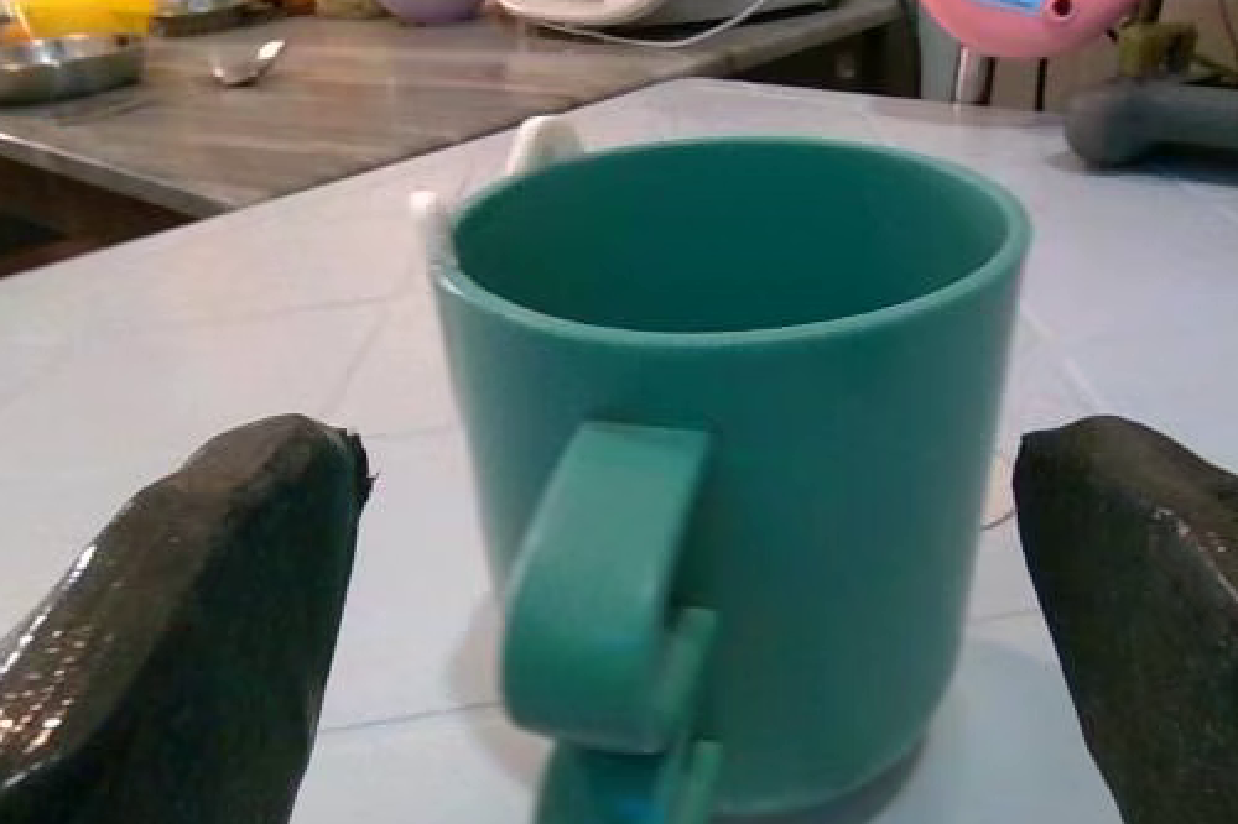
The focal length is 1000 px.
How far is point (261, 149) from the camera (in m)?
0.586
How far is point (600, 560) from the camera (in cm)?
9.6
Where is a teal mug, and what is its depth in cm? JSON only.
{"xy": [726, 347], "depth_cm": 10.4}
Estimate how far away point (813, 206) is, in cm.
16.7
